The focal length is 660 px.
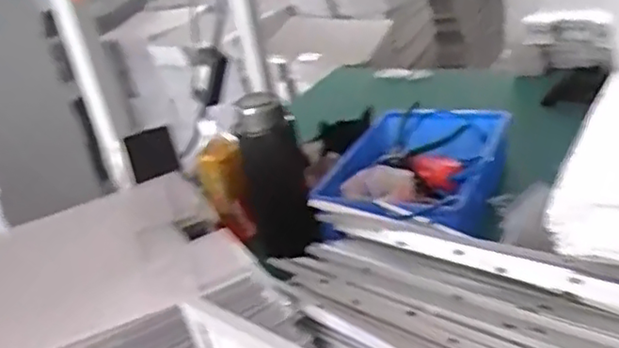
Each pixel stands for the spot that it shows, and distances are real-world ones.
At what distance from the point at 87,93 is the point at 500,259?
50.8 centimetres

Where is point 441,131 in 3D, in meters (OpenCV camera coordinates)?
(0.194, -0.063, 0.974)

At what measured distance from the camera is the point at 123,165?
88.1 centimetres

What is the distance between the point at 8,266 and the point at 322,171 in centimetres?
45.7

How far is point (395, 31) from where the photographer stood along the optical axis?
6.220 feet

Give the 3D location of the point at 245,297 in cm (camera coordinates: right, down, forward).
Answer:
(-5.4, 10.4, 55.7)

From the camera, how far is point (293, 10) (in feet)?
6.357

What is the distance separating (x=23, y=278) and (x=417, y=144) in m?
0.609

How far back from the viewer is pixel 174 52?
6.497 ft

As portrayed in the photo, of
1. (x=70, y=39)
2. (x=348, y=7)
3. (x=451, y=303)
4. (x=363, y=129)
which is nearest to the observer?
(x=451, y=303)

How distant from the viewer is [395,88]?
1393 millimetres

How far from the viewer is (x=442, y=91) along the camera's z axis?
1.412 meters

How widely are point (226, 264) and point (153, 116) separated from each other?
1.518 metres

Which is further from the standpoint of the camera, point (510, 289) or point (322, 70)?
point (322, 70)

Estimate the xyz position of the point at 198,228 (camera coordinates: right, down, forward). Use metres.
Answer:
(-0.115, 0.056, 0.685)

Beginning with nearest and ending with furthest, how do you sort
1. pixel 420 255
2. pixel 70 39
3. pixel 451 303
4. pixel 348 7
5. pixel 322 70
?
pixel 451 303
pixel 420 255
pixel 70 39
pixel 322 70
pixel 348 7

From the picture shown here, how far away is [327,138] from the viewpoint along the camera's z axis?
3.297 feet

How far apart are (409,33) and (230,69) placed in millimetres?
1217

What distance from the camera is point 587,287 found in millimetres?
570

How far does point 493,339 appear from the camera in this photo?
1.900ft

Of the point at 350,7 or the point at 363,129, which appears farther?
the point at 350,7

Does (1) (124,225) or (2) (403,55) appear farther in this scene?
(2) (403,55)

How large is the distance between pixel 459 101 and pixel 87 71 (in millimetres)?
871
